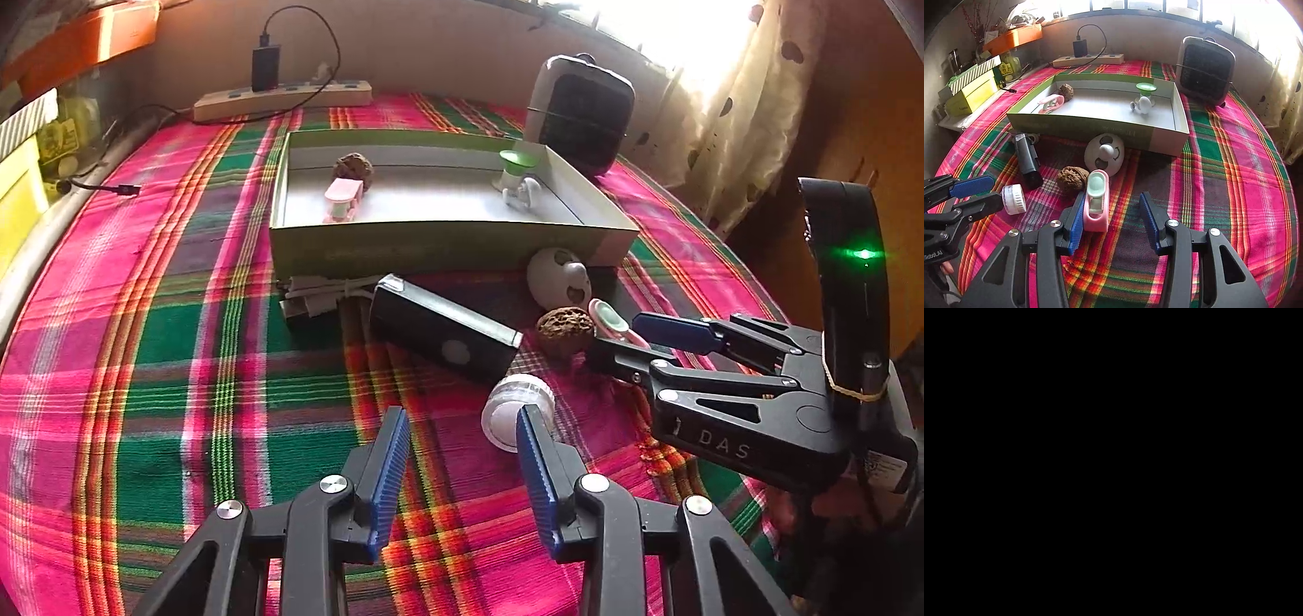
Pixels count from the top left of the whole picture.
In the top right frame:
Need depth of the walnut @ (x=1071, y=181) from the camera.
A) 6.1 centimetres B) 11.7 centimetres
Answer:
B
dist the black charger @ (x=1080, y=47) to the plaid cloth @ (x=1232, y=166)?
A) 102.1 centimetres B) 54.5 centimetres
Answer:
B
What distance separates the black charger @ (x=1080, y=47) from the camera?
A) 39.5 centimetres B) 23.4 centimetres
Answer:
A
